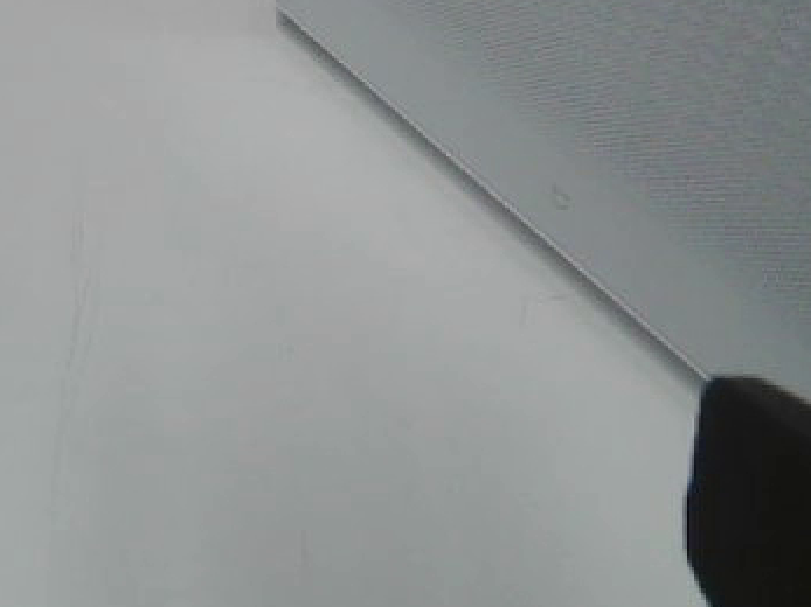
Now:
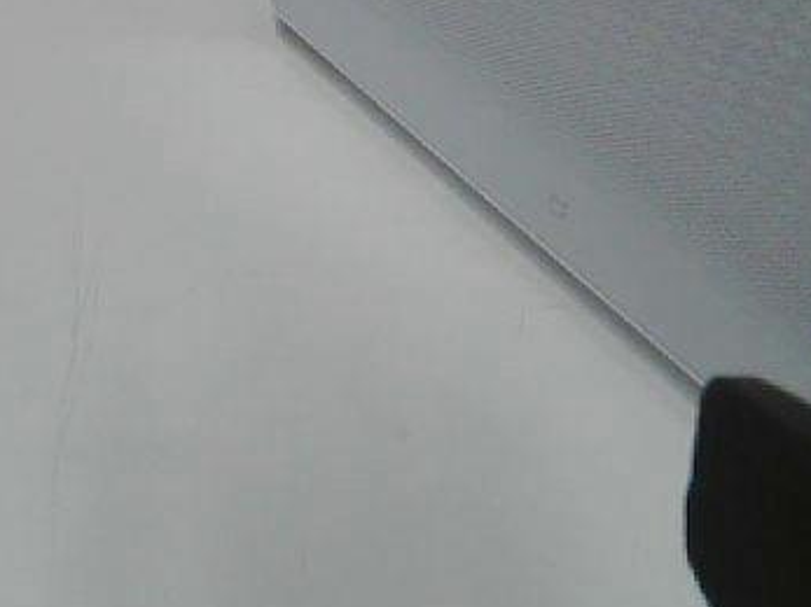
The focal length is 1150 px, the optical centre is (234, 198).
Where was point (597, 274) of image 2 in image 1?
[598, 268]
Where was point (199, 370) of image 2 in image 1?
[200, 364]
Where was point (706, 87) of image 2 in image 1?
[709, 80]
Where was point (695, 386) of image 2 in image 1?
[697, 379]
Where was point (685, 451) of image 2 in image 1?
[687, 446]
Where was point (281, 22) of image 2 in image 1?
[282, 14]
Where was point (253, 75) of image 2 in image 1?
[254, 70]
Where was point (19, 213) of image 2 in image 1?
[20, 208]
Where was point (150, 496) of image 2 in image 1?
[151, 490]
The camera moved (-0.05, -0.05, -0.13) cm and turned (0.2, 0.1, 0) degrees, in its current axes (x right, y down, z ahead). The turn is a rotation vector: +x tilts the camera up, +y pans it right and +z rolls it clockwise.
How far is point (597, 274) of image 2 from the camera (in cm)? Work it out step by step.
Match in image 1: (598, 268)
Lens distortion: small
Corrected for the turn = (598, 268) rotated by (-0.2, -0.1, 0) degrees = (596, 272)
Parallax in y = 272 - 274 = -2 px, too small to triangulate
Depth ≈ 43.7 cm
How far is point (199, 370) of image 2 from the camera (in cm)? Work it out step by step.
Match in image 1: (200, 364)
Lens distortion: small
Corrected for the turn = (200, 364) rotated by (-0.2, -0.1, 0) degrees = (198, 368)
Parallax in y = 368 - 370 = -2 px, too small to triangulate
Depth ≈ 43.5 cm
